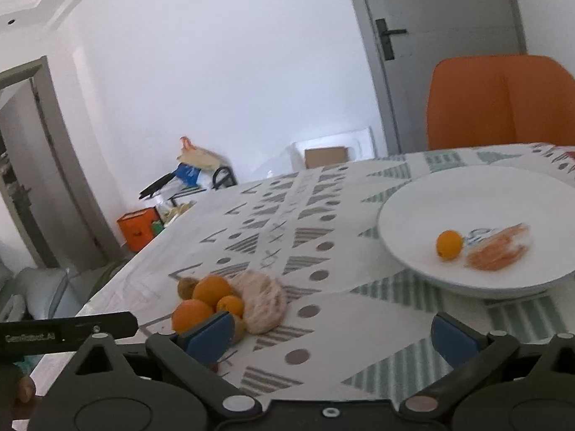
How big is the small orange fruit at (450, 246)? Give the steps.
Actual size ≈ 2.4 cm
Endpoints: (450, 230), (450, 260)
Size in the image = 260 − 230 = 30 px
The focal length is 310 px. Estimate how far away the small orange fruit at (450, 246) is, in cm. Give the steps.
Depth = focal length × actual size / size in the image = 310 × 2.4 / 30 = 24.8 cm
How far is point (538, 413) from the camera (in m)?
0.046
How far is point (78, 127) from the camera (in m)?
1.833
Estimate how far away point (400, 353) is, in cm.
19.6
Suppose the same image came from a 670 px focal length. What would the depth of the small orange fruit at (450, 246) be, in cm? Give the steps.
Depth = focal length × actual size / size in the image = 670 × 2.4 / 30 = 53.6 cm
